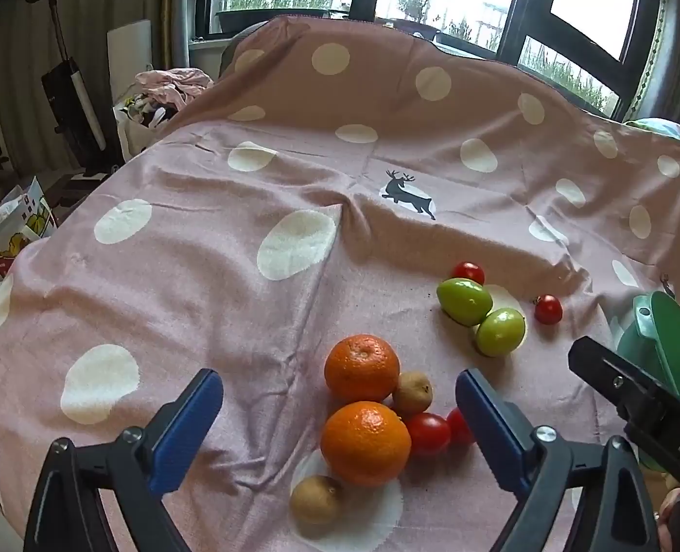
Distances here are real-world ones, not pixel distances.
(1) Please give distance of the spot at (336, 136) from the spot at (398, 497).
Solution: Around 454 mm.
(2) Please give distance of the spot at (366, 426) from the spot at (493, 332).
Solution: Around 121 mm.
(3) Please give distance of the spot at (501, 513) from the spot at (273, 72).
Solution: Around 662 mm.
